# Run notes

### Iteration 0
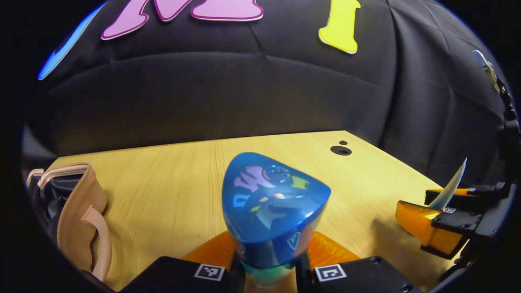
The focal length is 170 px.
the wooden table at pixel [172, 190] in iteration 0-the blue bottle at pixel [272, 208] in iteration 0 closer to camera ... The blue bottle.
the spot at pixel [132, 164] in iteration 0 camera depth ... 0.305 metres.

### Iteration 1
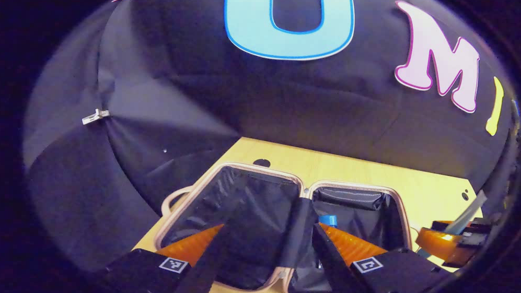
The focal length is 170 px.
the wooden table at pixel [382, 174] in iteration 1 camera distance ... 0.454 metres.

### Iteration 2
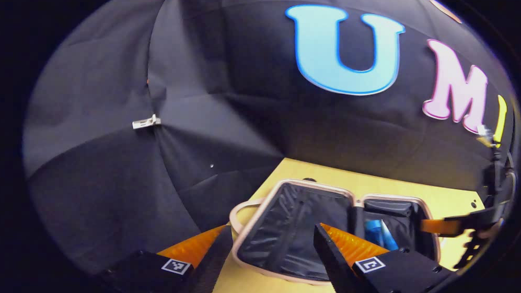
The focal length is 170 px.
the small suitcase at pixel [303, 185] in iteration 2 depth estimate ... 0.483 metres.
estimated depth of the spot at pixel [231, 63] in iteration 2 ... 0.459 metres.
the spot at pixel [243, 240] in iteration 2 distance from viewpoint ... 0.300 metres.
